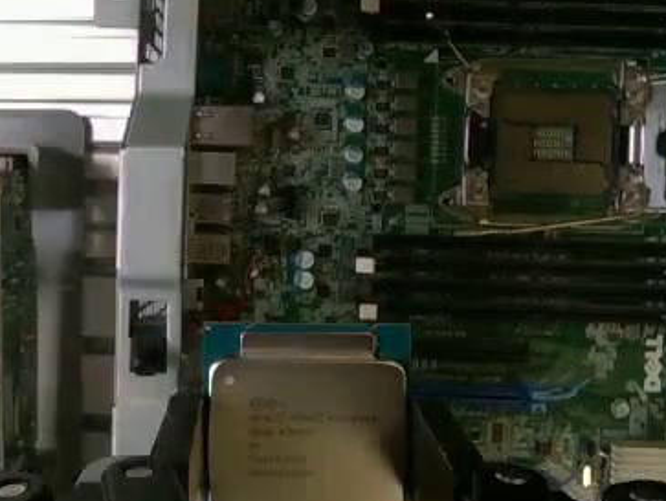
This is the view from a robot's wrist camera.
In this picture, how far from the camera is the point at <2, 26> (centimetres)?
33.8
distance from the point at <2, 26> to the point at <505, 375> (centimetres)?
29.7
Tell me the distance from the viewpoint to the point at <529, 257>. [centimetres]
34.6
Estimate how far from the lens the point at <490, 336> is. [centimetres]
34.8
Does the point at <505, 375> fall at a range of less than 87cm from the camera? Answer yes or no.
yes
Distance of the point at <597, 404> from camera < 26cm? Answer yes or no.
no
